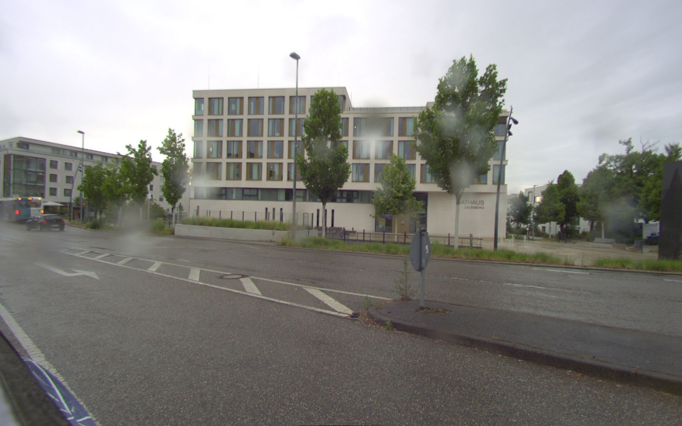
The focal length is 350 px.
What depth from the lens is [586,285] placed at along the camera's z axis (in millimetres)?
7613

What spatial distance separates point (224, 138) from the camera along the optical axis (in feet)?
179

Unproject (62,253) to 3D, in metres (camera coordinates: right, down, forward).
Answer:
(-11.00, 1.64, 14.26)

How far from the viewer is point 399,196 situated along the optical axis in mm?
27173

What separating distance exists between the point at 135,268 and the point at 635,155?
63.8 metres

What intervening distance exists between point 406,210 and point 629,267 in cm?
1747

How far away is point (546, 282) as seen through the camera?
807 cm

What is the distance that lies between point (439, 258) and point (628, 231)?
59.3 metres

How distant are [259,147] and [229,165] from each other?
550cm

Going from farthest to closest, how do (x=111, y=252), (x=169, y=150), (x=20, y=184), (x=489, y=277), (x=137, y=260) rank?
1. (x=20, y=184)
2. (x=169, y=150)
3. (x=111, y=252)
4. (x=137, y=260)
5. (x=489, y=277)

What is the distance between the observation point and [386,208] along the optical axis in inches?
1118

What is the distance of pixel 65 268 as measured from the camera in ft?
33.9

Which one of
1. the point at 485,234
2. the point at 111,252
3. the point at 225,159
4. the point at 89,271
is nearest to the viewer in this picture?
the point at 89,271

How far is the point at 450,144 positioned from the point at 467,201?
38.4 meters

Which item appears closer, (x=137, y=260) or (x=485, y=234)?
(x=137, y=260)

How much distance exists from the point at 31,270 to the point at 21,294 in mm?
4093

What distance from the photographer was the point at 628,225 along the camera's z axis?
2079 inches

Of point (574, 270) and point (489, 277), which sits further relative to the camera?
point (574, 270)

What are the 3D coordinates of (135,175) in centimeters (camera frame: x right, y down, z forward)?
(-1661, -295, 2934)

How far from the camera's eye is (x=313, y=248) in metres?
16.4

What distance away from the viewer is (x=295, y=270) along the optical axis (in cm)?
1005

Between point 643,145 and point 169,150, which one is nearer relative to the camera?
point 169,150

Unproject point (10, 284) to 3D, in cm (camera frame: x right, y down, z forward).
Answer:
(-726, 158, 792)
